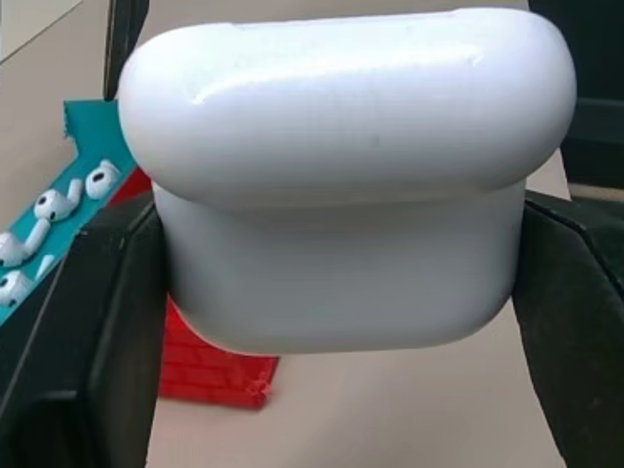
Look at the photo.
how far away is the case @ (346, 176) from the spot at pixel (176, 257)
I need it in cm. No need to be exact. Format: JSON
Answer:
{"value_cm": 3}
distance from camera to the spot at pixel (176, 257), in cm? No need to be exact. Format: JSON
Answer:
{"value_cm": 9}
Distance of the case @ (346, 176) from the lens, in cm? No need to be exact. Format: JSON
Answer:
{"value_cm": 7}
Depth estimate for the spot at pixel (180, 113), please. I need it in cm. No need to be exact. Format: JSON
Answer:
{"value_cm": 7}
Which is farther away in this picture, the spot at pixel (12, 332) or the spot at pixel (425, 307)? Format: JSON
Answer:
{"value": "spot at pixel (425, 307)"}
